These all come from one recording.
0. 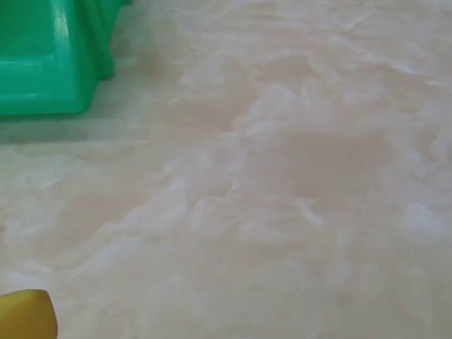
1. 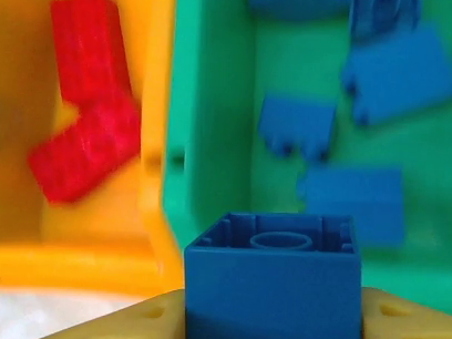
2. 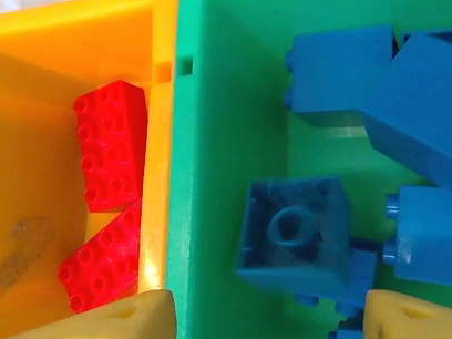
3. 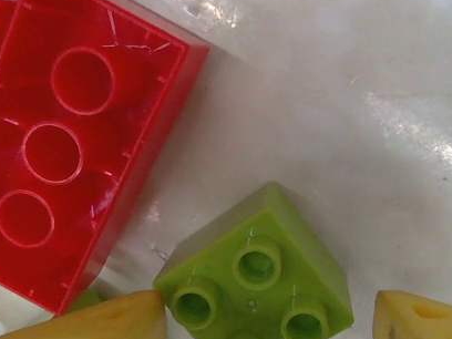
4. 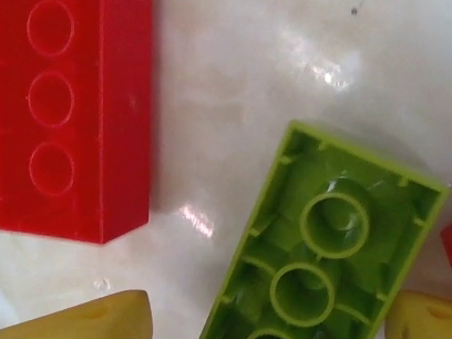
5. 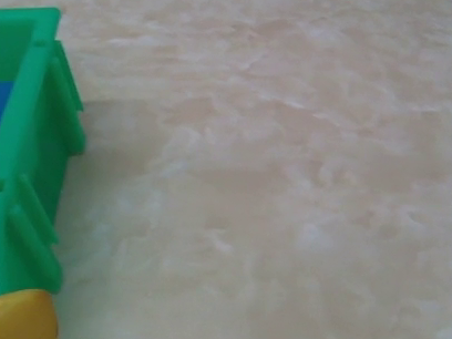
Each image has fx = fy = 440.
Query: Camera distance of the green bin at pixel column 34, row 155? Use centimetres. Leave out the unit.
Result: 20.6
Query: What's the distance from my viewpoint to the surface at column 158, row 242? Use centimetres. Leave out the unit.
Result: 23.7
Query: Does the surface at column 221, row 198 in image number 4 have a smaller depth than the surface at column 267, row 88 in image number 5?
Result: yep
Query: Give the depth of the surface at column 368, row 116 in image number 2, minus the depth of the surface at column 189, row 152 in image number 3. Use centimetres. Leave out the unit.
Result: 2.4
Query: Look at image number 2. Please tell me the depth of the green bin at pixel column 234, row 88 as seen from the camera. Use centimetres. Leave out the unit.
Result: 15.2
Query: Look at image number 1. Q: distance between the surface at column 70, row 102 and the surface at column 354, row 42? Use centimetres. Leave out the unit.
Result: 15.1
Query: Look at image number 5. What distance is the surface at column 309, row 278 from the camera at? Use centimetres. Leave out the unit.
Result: 22.0
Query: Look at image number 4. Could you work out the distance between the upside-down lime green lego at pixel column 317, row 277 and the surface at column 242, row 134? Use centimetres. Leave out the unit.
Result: 4.0
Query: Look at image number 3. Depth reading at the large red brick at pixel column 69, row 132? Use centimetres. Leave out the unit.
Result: 8.7
